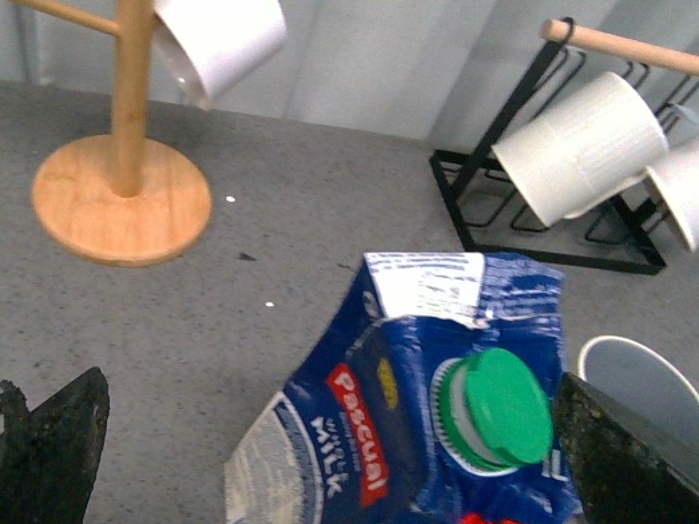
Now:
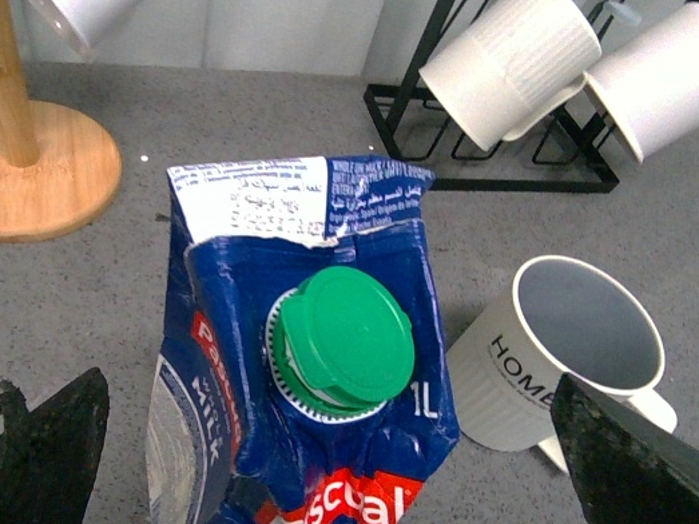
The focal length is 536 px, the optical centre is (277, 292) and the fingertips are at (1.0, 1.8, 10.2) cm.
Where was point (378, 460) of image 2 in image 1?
[508, 510]
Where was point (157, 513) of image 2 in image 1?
out of view
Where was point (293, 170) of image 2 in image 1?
[459, 263]
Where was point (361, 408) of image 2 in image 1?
[512, 466]
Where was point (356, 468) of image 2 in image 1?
[486, 515]
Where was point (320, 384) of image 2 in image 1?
[492, 445]
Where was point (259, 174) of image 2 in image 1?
[436, 265]
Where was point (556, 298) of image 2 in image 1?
[614, 375]
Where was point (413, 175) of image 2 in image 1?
[551, 275]
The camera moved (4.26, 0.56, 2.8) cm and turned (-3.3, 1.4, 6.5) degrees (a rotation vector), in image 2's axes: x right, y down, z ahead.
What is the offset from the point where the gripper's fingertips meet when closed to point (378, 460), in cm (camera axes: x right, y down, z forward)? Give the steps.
Match in image 1: (508, 510)
Lens distortion: small
Corrected for the turn = (508, 510) rotated by (3.3, -1.4, -6.5) degrees = (509, 447)
Parallax in x = 509 - 378 = 131 px
Pixels from centre = 509 - 277 = 232 px
Depth = (focal length × move right - pixels from centre × move ahead) / parallax = (536 × 4.26 - 232 × 2.8) / 131 = (2283.36 - 649.6) / 131 = 1633.76 / 131 = 12.5 cm
Right of the camera = (x - centre x) × depth / focal length = (378 - 277) × 12.5 / 536 = 2.4 cm
Down from the camera = (y - centre y) × depth / focal length = (460 - 292) × 12.5 / 536 = 3.9 cm
Offset = (right, down, depth) - fingertips = (2.4, 3.9, 12.5) - (1.0, 1.8, 10.2) = (1.4, 2.1, 2.3) cm
Between the fingers? no
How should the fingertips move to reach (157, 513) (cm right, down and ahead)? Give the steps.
Match in image 1: out of view, so can't triangulate
Depth ≈ 24.7 cm
Right of the camera = (x - centre x) × depth / focal length = (157 - 277) × 24.7 / 536 = -5.5 cm
Down from the camera = (y - centre y) × depth / focal length = (513 - 292) × 24.7 / 536 = 10.2 cm
Offset = (right, down, depth) - fingertips = (-5.5, 10.2, 24.7) - (1.0, 1.8, 10.2) = (-6.5, 8.4, 14.5) cm
Between the fingers? no
